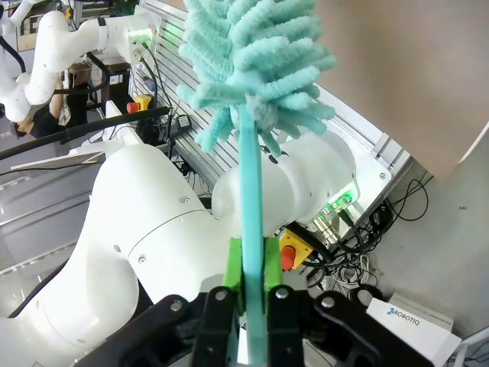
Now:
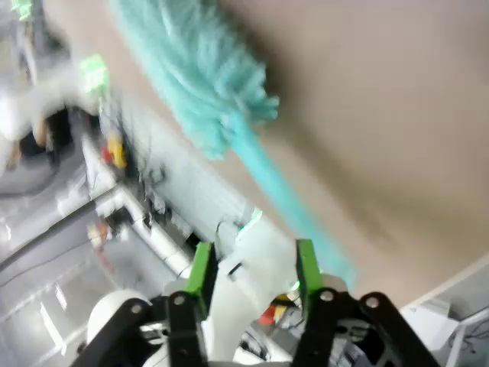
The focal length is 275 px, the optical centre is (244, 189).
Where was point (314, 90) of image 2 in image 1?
out of view
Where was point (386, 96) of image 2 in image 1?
out of view
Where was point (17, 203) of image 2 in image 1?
[19, 177]
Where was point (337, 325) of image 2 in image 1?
on the gripper
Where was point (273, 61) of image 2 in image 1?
out of view
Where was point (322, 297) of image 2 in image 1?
on the gripper
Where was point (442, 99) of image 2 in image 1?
out of view
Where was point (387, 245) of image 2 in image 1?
[440, 76]
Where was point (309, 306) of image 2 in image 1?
on the gripper
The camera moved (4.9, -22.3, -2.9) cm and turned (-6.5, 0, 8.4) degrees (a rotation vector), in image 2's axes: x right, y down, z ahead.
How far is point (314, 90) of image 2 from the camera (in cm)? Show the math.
Match in image 1: out of view, so can't triangulate
Depth by eye ≈ 20.8 cm
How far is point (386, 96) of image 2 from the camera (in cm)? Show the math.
Match in image 1: out of view, so can't triangulate
Depth by eye ≈ 16.8 cm
